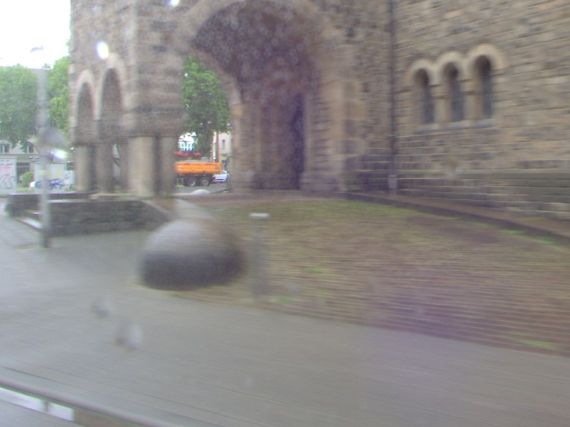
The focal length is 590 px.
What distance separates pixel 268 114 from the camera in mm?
19652

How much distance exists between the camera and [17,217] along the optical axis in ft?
54.1

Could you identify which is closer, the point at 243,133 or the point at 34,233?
the point at 34,233

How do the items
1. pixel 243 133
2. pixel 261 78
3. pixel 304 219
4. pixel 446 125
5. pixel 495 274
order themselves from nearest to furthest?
pixel 495 274 → pixel 304 219 → pixel 446 125 → pixel 261 78 → pixel 243 133

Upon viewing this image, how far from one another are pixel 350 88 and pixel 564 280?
9768 mm

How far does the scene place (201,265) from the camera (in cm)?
709

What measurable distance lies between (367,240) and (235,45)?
11.0 meters

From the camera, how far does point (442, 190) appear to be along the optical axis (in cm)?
1454

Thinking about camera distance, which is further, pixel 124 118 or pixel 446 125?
pixel 446 125

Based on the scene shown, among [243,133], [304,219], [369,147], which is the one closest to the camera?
[304,219]

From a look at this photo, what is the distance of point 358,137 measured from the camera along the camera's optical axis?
1562 centimetres

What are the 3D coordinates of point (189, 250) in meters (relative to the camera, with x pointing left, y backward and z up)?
(1.10, -7.10, -0.41)

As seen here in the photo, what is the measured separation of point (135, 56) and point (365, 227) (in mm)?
6108

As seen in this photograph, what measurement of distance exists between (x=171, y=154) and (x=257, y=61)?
21.8 feet

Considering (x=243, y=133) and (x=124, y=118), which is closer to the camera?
(x=124, y=118)

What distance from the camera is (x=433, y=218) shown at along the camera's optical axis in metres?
11.9

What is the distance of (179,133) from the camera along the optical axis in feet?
43.9

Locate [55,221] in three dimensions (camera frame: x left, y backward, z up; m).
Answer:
(4.44, -11.97, -0.12)

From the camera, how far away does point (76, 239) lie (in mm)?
11457

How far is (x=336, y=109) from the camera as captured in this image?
51.4ft

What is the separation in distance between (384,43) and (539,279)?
1054 cm

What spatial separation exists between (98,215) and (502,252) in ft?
26.2

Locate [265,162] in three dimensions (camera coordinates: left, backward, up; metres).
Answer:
(0.63, -19.74, 1.66)
